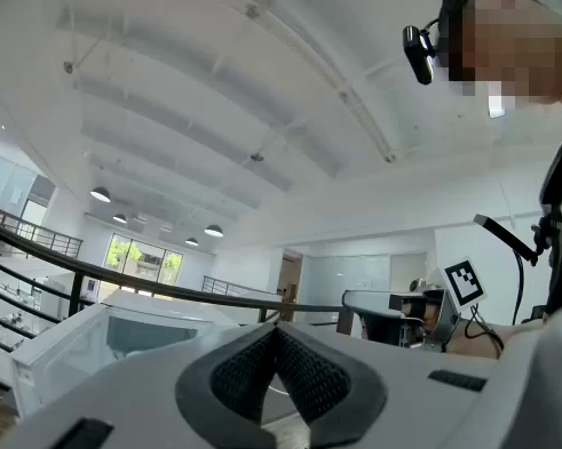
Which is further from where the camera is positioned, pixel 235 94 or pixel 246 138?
pixel 246 138

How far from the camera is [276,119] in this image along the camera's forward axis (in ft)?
10.470

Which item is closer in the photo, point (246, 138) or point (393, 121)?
point (393, 121)

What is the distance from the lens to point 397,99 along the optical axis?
2.222 m

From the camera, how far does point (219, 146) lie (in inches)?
153.86

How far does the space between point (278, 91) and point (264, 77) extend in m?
0.356

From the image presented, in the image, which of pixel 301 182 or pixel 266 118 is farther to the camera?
pixel 301 182

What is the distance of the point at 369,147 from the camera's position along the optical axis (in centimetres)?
340.9

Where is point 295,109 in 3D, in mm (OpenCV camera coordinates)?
(284, -2192, 2958)

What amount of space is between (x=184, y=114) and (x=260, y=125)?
173.4 cm

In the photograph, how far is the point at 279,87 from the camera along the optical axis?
8.519ft

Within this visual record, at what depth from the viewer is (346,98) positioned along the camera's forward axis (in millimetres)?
2374

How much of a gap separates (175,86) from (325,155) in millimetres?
3526

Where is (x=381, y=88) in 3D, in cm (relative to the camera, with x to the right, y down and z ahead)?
(155.4, -212.9, 209.4)

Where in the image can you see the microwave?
(128, 335)

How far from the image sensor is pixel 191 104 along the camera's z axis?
2.994 metres

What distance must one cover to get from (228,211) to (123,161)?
13.550ft

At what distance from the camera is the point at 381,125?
2720 mm
